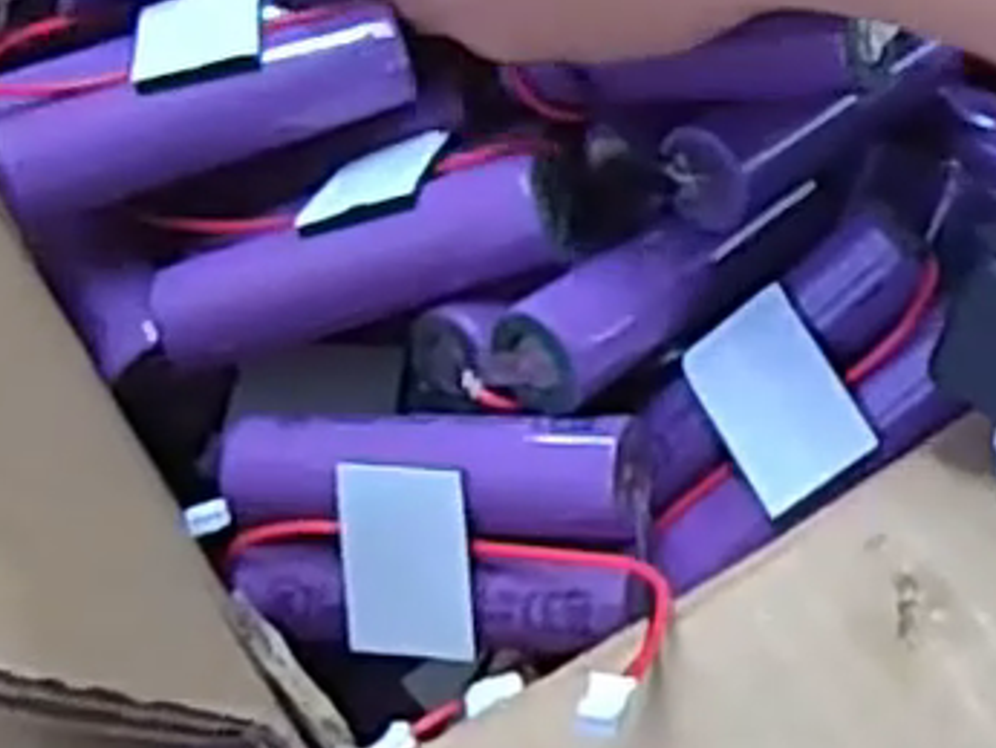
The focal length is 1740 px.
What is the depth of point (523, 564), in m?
0.261
